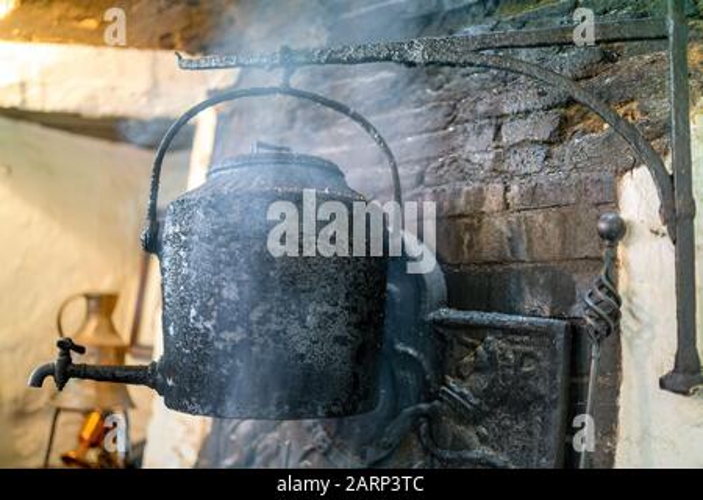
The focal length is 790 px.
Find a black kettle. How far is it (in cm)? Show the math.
Position in the image: (255, 294)
Edges: (230, 416), (299, 91)
Size in the image = sqrt((299 - 230)**2 + (416 - 91)**2) = 332 px
Actual size ~ 40.9 cm
Distance = focal length * actual size / size in the image = 790 * 40.9 / 332 = 97.3 cm
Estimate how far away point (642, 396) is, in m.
0.980
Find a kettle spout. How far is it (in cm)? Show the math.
Position in the image: (92, 371)
Edges: (35, 369), (160, 377)
Size in the image = sqrt((160 - 35)**2 + (377 - 369)**2) = 125 px
Actual size ~ 16.3 cm
Distance = focal length * actual size / size in the image = 790 * 16.3 / 125 = 103.0 cm
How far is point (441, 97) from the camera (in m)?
1.246
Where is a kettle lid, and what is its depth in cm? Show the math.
Position in the image: (274, 158)
Edges: (214, 164), (341, 171)
Size in the image = sqrt((341 - 214)**2 + (171 - 164)**2) = 127 px
Actual size ~ 16.8 cm
Distance = focal length * actual size / size in the image = 790 * 16.8 / 127 = 104.5 cm
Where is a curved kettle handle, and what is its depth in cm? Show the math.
Position in the image: (252, 92)
Edges: (152, 171), (364, 117)
Size in the image = sqrt((364 - 152)**2 + (171 - 117)**2) = 219 px
Actual size ~ 29.1 cm
Distance = focal length * actual size / size in the image = 790 * 29.1 / 219 = 105.0 cm
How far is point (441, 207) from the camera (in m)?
1.212
